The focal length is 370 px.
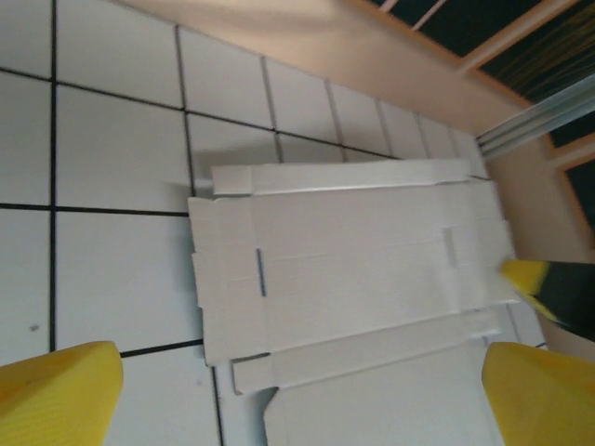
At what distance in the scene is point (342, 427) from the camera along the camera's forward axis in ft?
1.006

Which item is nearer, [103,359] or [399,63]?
[103,359]

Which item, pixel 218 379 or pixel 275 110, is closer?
pixel 218 379

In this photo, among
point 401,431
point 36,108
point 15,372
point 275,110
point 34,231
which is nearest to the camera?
point 15,372

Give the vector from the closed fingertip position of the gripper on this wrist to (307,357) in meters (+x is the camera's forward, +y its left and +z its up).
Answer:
(0.205, -0.008, -0.074)

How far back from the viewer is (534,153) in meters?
0.677

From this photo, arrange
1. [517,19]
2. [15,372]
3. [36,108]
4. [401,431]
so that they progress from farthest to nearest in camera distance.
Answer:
[517,19]
[401,431]
[36,108]
[15,372]

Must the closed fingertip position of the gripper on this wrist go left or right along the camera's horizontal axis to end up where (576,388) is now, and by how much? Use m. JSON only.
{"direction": "right", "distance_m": 0.050}

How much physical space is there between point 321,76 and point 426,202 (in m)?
0.216

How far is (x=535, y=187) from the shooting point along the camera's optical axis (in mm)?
673

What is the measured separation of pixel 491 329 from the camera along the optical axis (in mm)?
367

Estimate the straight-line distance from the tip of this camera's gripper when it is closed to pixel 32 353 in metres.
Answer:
0.198

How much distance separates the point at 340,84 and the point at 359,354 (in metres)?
0.348

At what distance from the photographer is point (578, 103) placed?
2.009 feet

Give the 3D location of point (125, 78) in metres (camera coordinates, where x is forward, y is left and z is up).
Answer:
(0.305, 0.143, 0.122)

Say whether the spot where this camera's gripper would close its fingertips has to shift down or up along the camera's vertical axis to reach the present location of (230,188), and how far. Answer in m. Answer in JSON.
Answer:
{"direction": "up", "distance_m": 0.065}

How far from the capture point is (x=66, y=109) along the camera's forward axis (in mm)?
268

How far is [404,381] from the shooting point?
339mm

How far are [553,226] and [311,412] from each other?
23.04 inches

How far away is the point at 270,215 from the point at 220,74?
163 mm

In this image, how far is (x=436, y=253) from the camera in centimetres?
36.4

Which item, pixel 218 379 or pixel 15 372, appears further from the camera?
pixel 218 379

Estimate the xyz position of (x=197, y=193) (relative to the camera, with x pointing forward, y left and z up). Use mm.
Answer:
(311, 83, 26)

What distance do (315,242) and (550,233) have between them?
546 mm

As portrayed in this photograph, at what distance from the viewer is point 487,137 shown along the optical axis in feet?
2.348

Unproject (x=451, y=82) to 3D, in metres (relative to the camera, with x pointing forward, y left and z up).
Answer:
(0.534, -0.228, 0.209)

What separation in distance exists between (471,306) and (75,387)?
0.365 meters
